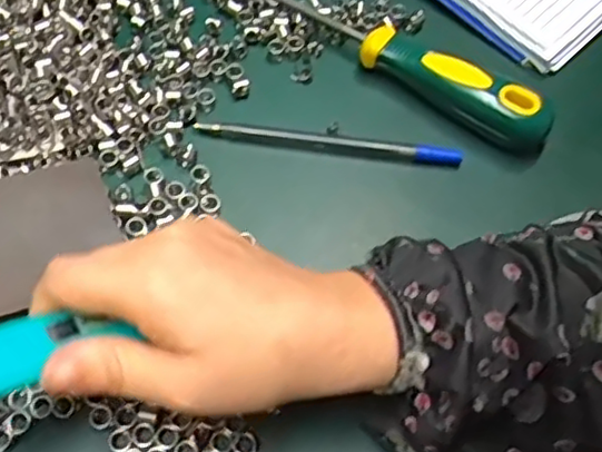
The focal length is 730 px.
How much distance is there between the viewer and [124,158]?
0.379m

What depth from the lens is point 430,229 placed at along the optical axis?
39.0 cm

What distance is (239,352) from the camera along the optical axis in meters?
0.251

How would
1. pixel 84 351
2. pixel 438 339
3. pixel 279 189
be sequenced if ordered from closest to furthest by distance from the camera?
pixel 84 351 < pixel 438 339 < pixel 279 189

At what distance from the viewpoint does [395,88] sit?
0.417 meters

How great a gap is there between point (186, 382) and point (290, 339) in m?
0.040

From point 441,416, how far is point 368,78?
0.707 ft

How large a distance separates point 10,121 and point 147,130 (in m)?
0.072

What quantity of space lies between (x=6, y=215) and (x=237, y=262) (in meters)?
0.122

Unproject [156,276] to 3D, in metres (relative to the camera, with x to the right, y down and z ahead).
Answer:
(-0.050, 0.018, 0.250)

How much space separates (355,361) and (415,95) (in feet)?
0.638

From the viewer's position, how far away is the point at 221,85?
0.409 metres

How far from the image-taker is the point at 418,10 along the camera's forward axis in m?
0.439

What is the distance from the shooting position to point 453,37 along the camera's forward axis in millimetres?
448

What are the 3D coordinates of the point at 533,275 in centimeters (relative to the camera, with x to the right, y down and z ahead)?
(8.9, 1.9, 29.5)

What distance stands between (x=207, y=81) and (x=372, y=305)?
0.631 ft

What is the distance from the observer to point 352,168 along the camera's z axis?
15.51 inches

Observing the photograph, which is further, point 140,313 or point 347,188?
point 347,188

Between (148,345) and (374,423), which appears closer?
(148,345)

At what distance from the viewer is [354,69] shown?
1.407ft

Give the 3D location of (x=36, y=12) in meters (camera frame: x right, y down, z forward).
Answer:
(-0.151, -0.122, 0.396)

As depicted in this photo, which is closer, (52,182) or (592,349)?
(592,349)

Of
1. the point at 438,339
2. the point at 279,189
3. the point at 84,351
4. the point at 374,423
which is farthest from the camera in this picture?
the point at 279,189
